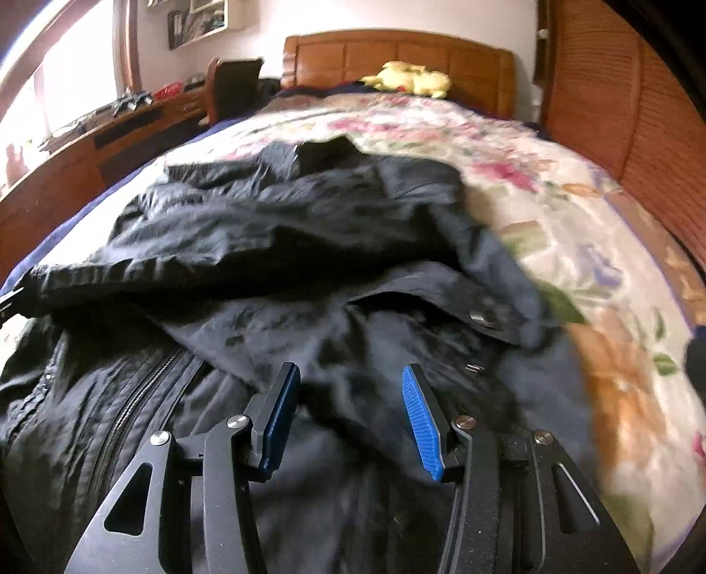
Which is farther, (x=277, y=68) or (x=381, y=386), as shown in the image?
(x=277, y=68)

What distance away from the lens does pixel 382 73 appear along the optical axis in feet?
4.112

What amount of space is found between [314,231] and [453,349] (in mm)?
108

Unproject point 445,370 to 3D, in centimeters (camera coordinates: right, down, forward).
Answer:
(4.7, 3.8, 12.5)

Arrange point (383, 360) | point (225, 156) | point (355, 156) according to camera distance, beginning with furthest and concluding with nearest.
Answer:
point (225, 156)
point (355, 156)
point (383, 360)

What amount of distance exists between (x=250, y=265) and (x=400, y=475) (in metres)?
0.138

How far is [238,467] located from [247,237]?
0.449 ft

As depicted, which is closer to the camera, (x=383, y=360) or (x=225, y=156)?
(x=383, y=360)

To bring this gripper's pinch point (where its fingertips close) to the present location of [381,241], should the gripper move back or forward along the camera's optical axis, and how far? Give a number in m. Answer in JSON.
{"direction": "forward", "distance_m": 0.044}

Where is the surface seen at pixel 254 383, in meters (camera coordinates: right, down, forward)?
(-0.045, 0.044, 0.122)

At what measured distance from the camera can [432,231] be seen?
0.183m

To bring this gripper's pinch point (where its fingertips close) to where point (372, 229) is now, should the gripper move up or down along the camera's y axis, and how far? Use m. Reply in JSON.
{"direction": "up", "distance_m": 0.078}

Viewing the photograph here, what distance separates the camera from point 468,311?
0.137 m

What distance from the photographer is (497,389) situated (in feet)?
0.383

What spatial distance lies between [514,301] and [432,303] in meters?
0.052

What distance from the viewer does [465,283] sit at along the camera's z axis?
0.153m

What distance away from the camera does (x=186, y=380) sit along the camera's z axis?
127mm

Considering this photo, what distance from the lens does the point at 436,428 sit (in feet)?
0.234

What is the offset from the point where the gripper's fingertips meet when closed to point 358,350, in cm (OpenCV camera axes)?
(0.4, -0.7, 0.7)

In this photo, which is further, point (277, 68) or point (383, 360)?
point (277, 68)

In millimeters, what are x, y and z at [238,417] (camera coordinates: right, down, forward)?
(-34, 39, 74)

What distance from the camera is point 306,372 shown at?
0.408 feet

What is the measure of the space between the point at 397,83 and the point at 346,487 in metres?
1.702

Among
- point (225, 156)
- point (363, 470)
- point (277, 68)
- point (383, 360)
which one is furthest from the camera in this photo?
point (277, 68)

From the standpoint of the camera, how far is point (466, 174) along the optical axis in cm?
35.5

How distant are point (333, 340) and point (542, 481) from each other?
0.370 feet

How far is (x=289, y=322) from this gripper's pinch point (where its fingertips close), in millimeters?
44
